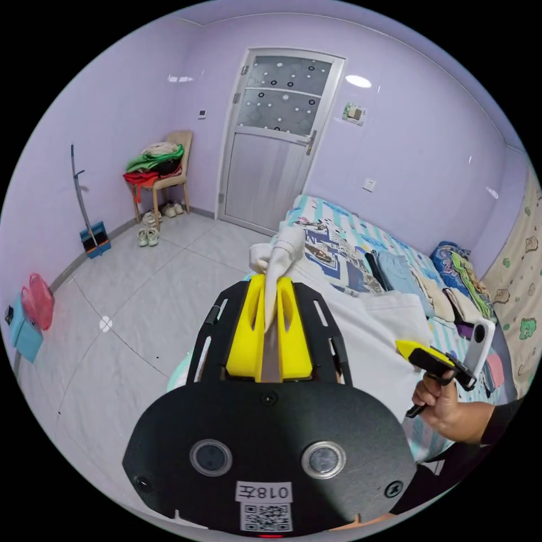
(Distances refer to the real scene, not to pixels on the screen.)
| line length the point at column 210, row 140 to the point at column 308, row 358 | 201 cm |
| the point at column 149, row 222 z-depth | 138 cm |
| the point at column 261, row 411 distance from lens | 4 cm |
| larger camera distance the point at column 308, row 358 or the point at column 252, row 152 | the point at column 252, row 152 |
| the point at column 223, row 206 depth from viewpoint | 171 cm |
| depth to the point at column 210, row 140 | 125 cm |
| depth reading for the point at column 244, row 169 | 142 cm |
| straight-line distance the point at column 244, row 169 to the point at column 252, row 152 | 20 cm |
